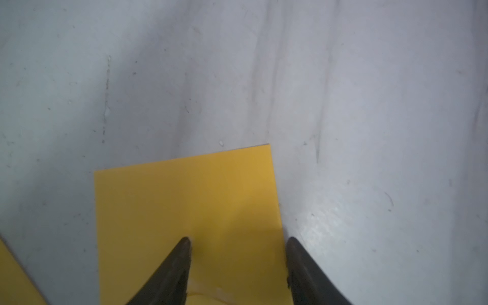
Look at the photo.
<question>what's the in-plane offset to the envelope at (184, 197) from the tool tip's line
[centimetres]</question>
<answer>left by 3.3 cm / up by 1.8 cm</answer>
